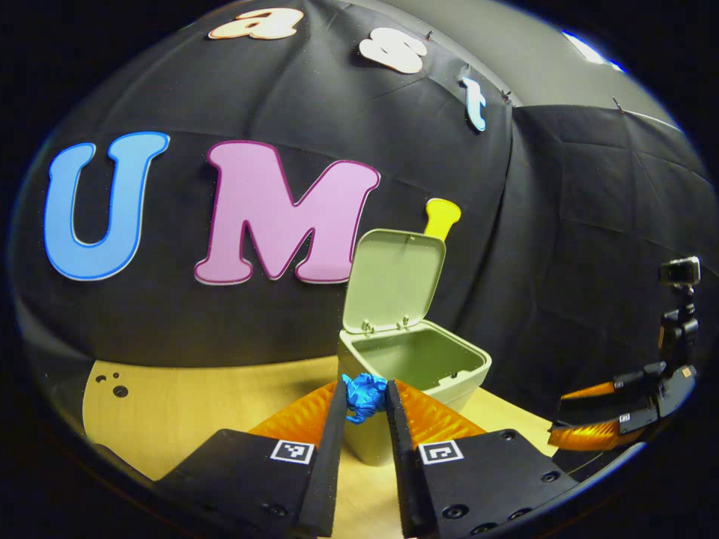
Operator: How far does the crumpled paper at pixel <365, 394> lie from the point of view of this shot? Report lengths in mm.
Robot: Roughly 130 millimetres.
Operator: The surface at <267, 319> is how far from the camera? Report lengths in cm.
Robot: 48.7 centimetres, roughly.
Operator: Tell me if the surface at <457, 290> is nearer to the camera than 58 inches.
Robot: Yes.
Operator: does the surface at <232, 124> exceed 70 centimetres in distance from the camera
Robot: No.
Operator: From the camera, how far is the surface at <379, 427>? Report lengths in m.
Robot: Roughly 0.261 metres.
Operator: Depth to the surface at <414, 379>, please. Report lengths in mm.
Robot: Roughly 443 millimetres.
